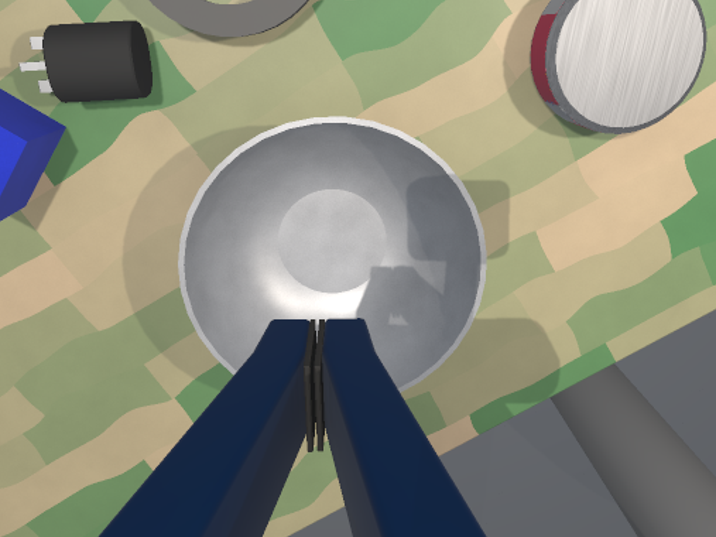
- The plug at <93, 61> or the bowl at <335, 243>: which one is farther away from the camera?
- the bowl
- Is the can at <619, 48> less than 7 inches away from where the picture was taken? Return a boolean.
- false
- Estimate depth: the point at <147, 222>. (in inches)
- 15.7 inches
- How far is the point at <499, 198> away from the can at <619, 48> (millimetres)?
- 105 millimetres
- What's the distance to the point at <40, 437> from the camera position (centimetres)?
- 44.3 centimetres
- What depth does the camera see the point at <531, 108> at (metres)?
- 0.389 metres
